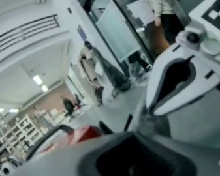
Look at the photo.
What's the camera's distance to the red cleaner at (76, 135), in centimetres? Roughly 17.5cm.
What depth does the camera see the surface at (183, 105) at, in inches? Roughly 3.7in.
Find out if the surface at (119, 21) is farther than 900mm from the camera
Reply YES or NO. YES.
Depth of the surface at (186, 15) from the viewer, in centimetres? Roughly 88.5cm.
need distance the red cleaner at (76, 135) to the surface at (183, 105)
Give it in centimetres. Roughly 18.1cm.
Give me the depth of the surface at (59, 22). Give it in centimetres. Roughly 318.1cm.
